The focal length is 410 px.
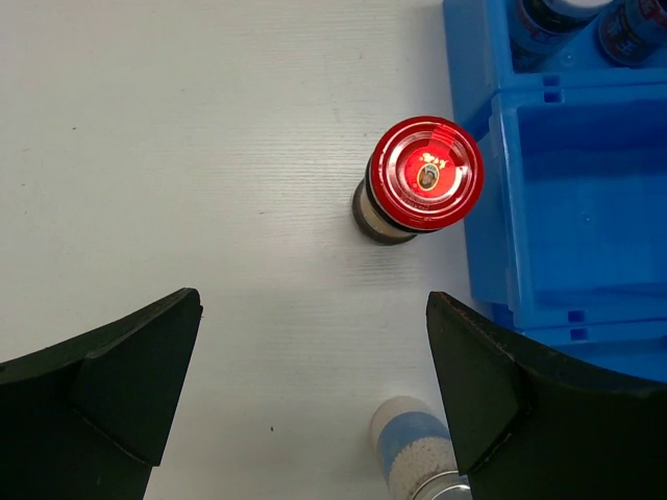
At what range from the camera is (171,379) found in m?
0.126

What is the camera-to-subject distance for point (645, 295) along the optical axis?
13.02 inches

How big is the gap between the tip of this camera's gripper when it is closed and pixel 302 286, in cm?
21.3

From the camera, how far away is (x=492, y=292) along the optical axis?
316 mm

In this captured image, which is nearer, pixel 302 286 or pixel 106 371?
pixel 106 371

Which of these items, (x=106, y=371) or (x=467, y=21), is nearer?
(x=106, y=371)

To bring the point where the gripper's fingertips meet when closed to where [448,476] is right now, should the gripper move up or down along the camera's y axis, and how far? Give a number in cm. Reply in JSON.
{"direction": "down", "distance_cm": 10.2}

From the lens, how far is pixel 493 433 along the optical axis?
8.9 cm

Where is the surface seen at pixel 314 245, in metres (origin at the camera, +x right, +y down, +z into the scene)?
(-0.010, -0.008, 0.364)

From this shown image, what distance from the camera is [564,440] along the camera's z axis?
0.205ft

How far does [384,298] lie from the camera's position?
36.3 centimetres

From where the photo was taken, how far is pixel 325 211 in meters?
0.366

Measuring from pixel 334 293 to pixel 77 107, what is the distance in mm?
286

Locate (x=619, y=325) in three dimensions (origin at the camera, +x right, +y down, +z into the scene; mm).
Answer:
(184, 45, 253)

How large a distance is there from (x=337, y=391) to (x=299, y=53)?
306mm

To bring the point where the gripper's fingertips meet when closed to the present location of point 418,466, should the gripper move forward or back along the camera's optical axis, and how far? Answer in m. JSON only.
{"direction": "forward", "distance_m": 0.088}

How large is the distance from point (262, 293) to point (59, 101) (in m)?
0.253

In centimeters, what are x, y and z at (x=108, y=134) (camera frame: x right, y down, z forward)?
(-19.5, -10.7, 36.6)

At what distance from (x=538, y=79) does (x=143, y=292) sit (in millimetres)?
346

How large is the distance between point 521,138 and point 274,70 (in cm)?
22.1

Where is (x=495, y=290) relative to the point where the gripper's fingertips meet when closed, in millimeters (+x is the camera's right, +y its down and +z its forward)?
(133, 10, 158)

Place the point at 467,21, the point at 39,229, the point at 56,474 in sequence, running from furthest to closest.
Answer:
the point at 39,229 → the point at 467,21 → the point at 56,474

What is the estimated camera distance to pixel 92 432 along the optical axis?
8.4 cm

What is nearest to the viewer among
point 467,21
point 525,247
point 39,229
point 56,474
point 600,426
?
point 600,426

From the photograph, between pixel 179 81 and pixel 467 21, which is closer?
pixel 467 21

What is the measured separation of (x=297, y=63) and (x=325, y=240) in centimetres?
16.5

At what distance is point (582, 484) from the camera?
6.3 centimetres
